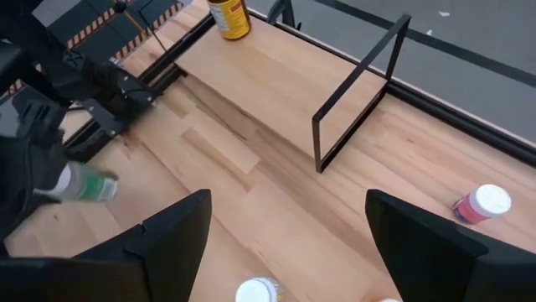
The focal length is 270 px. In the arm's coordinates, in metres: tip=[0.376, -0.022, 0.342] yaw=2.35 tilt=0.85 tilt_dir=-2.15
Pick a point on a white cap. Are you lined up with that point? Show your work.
White cap: at (490, 201)
Spot straight below the gripper: (328, 265)
Gap right in the picture: about 0.210 m
Gap up in the picture: about 0.065 m
Picture right, in the arm's axes = (cos(yaw), sin(yaw)) = (cos(2.35), sin(2.35)) = (-0.703, 0.711)
Picture up, in the arm's axes = (-sin(yaw), cos(yaw)) = (-0.711, -0.703)
Move = gap right * picture right + gap up * picture up = 0.210 * (-0.703, 0.711) + 0.065 * (-0.711, -0.703) = (-0.194, 0.104) m
New position = tip + move = (0.376, -0.022) + (-0.194, 0.104) = (0.182, 0.082) m
Distance to move = sqrt((-0.194)^2 + 0.104^2) = 0.220 m
Lined up (within 0.02 m)? 0.220 >= 0.02, so no
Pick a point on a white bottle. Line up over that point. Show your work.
White bottle: at (85, 184)
Spot straight below the gripper: (328, 265)
Gap right in the picture: about -0.356 m
Gap up in the picture: about 0.114 m
Picture right, in the arm's axes = (cos(yaw), sin(yaw)) = (cos(2.35), sin(2.35)) = (-0.703, 0.711)
Picture up, in the arm's axes = (-sin(yaw), cos(yaw)) = (-0.711, -0.703)
Move = gap right * picture right + gap up * picture up = -0.356 * (-0.703, 0.711) + 0.114 * (-0.711, -0.703) = (0.169, -0.333) m
New position = tip + move = (0.376, -0.022) + (0.169, -0.333) = (0.545, -0.355) m
Distance to move = sqrt(0.169^2 + (-0.333)^2) = 0.373 m
Lined up before moving (within 0.02 m)? 0.373 >= 0.02, so no
